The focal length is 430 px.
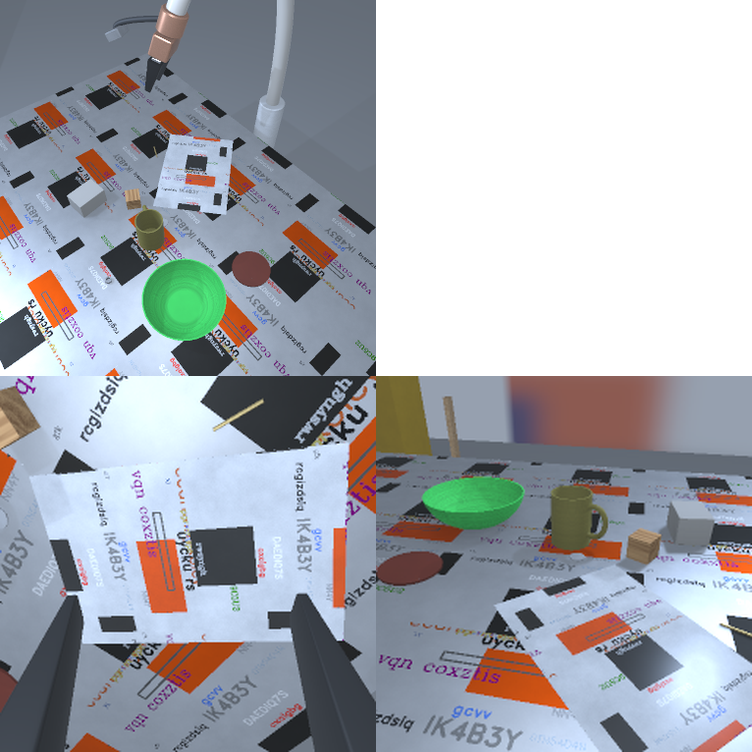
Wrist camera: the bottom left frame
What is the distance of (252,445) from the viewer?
37.2cm

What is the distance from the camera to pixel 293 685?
50.1 cm

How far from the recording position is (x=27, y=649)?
536 mm

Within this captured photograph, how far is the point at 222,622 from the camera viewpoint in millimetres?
471

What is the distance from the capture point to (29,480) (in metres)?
0.421

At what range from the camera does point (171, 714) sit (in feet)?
1.823

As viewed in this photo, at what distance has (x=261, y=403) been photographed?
351 millimetres

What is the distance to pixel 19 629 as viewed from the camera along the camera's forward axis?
0.522 metres

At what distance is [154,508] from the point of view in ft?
1.363
